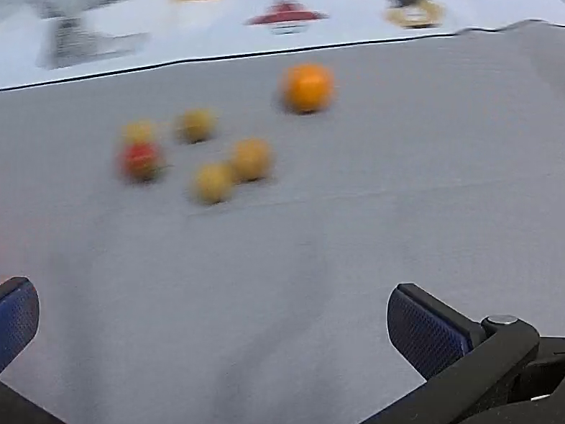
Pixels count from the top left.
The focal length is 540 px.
the small orange fruit seen at (309,87) width across: 40 millimeters.
the small orange fruit seen at (309,87) range from camera: 426 millimeters.
